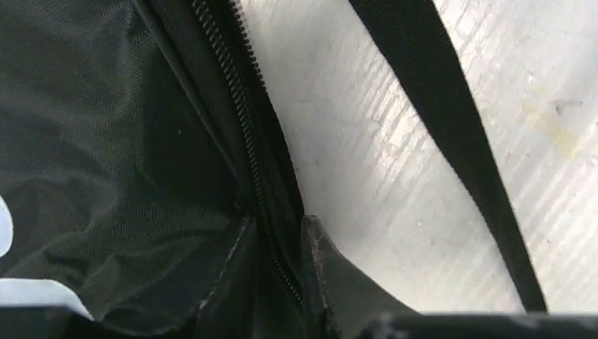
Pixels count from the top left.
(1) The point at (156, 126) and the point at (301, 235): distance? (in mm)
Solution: Best guess: 52 mm.
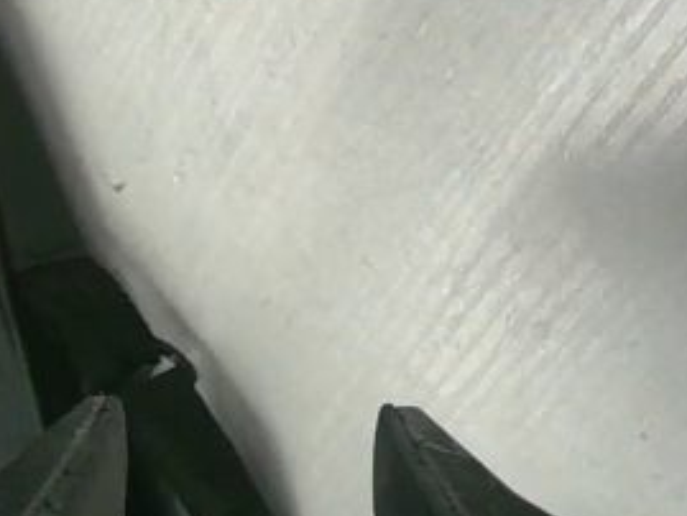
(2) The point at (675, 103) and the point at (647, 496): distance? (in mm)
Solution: Best guess: 69 mm.
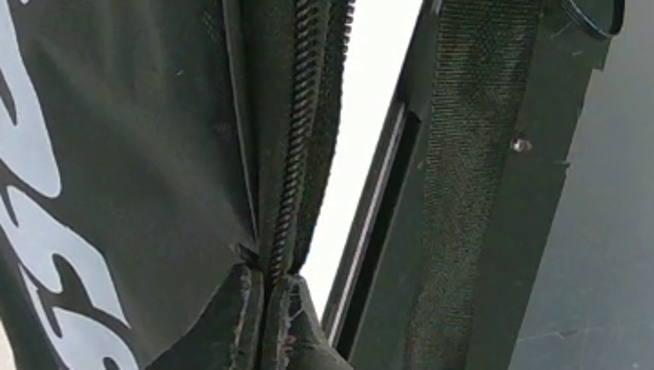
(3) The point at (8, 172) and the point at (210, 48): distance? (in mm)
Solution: Best guess: 138 mm.
